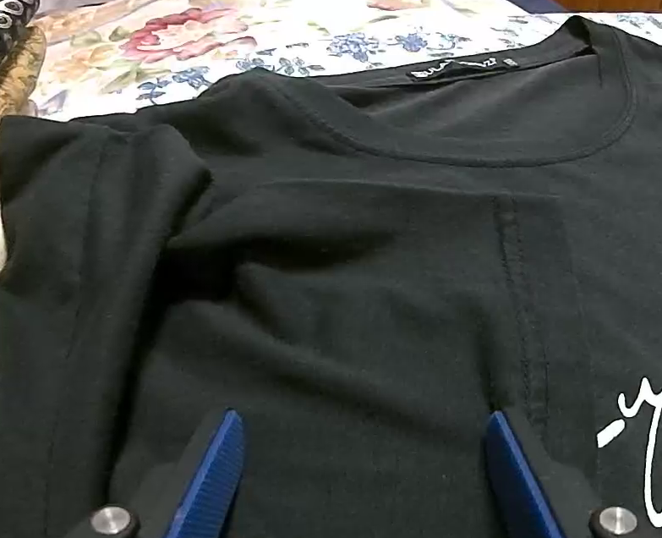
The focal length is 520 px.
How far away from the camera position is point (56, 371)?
122 mm

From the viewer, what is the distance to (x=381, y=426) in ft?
0.390

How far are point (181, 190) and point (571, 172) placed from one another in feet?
0.455

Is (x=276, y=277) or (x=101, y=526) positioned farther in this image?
(x=276, y=277)

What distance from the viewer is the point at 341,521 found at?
10.5 cm

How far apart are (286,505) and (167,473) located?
3.0cm

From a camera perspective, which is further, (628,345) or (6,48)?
(6,48)

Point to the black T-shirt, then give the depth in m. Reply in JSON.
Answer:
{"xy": [374, 249], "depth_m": 0.151}

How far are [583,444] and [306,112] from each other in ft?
0.499

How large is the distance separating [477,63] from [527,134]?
2.30 inches

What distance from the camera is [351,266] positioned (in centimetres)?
14.8

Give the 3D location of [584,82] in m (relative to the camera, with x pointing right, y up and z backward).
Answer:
(0.125, 0.095, -0.227)

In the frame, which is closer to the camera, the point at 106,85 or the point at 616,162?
the point at 616,162

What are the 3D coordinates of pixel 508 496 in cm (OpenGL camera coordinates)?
(3.6, -4.7, -9.6)

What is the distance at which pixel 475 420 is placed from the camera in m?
0.119

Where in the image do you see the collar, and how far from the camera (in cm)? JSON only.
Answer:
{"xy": [510, 79], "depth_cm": 22.8}

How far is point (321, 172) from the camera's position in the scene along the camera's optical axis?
0.181 m

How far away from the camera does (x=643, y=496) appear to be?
103mm

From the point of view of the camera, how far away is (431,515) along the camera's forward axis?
4.12 inches
